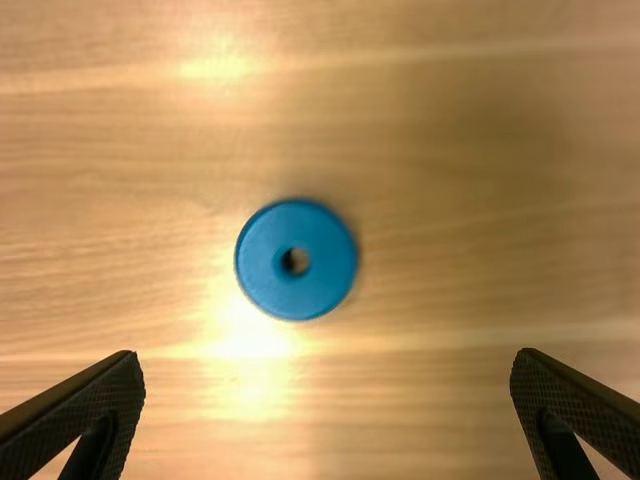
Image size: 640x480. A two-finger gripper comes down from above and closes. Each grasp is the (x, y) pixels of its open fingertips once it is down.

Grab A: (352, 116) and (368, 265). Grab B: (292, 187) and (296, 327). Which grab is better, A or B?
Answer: B

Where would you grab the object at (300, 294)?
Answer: [[228, 219], [364, 297]]

